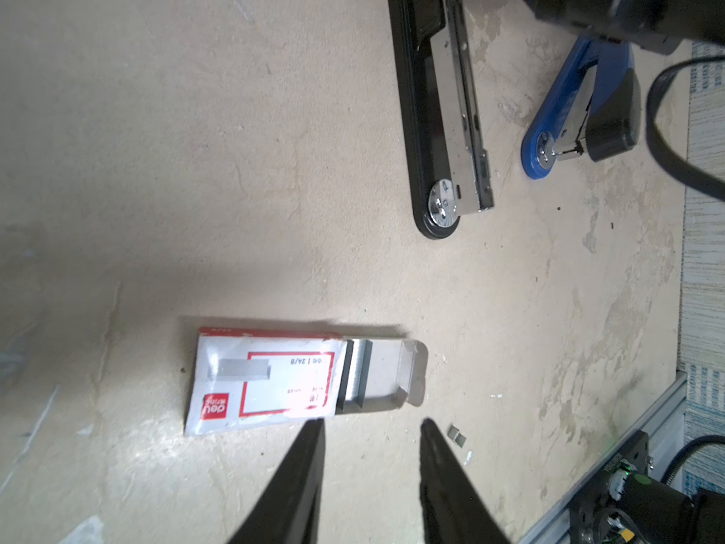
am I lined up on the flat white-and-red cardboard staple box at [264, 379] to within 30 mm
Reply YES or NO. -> NO
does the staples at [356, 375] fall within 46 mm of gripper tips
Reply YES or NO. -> NO
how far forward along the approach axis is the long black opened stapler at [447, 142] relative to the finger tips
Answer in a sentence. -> Along the gripper's pointing direction, the long black opened stapler at [447, 142] lies ahead of the fingertips by 123 mm.
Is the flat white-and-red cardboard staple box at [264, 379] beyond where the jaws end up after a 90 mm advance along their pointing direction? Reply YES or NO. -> NO
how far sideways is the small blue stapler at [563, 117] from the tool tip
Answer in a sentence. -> I need to move sideways to line up with the small blue stapler at [563, 117], and the move is 162 mm to the right.
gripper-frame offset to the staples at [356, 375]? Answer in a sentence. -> In the end effector's own frame, reaching the staples at [356, 375] takes a move of 6 mm to the left, 44 mm down and 67 mm forward.
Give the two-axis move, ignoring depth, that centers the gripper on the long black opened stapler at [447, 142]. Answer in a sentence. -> You point straight at the long black opened stapler at [447, 142] after moving 47 mm to the right and 67 mm up.
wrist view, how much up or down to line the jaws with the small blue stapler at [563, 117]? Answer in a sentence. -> Measured in the wrist cam image, the small blue stapler at [563, 117]'s vertical distance from the end effector's aim line is 76 mm up.
